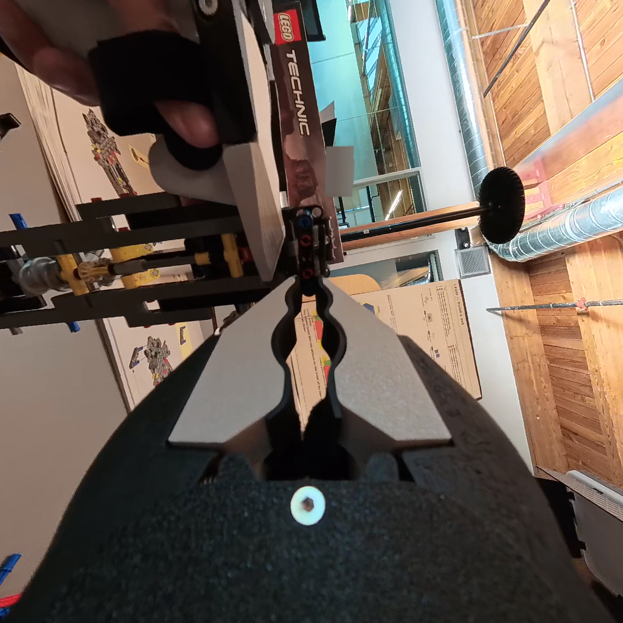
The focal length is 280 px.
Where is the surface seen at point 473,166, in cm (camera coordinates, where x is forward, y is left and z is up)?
(304.9, -175.8, 157.9)

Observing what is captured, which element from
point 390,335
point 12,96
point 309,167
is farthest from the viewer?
point 309,167

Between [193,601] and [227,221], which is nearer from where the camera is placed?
[193,601]

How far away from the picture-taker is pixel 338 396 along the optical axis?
0.074 metres

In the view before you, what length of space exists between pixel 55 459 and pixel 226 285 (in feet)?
0.678

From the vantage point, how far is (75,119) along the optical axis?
0.965 feet

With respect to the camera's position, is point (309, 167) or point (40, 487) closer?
point (40, 487)

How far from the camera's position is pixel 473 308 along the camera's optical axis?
3.818 metres

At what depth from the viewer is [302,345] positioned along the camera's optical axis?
520 millimetres

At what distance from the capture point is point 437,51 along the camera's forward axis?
383.5 centimetres

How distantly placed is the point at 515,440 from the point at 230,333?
483.4cm

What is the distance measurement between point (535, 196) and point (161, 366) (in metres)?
3.270

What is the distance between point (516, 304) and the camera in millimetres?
3703

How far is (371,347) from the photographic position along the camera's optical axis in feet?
0.295

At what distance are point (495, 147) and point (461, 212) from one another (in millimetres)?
3146

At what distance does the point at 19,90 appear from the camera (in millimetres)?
243

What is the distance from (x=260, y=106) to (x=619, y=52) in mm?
3817

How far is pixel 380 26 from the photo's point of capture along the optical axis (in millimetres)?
4152

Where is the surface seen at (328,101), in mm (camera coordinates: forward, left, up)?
(4103, -256, 3072)

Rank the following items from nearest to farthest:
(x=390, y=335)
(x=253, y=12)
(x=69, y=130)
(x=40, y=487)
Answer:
1. (x=390, y=335)
2. (x=253, y=12)
3. (x=40, y=487)
4. (x=69, y=130)

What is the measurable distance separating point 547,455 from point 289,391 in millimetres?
5043

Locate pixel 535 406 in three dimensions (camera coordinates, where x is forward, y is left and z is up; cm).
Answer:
(367.1, -292.6, -123.0)

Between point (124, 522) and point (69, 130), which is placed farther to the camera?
point (69, 130)
